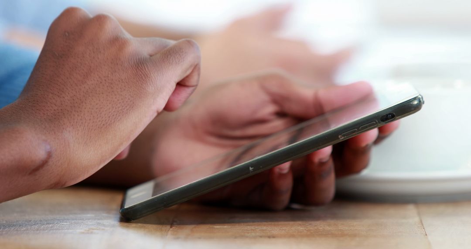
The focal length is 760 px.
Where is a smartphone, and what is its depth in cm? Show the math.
Position in the image: (272, 149)
Opposite edges: (122, 208), (418, 95)
Size in pixels = √((418 − 122)² + (208 − 95)²) = 317 px
Real size ≈ 14.0 cm
Distance from the camera = focal length × real size / size in pixels = 760 × 14.0 / 317 = 33.6 cm
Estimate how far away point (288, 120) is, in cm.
43.6
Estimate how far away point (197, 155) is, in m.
0.436
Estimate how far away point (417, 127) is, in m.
0.392
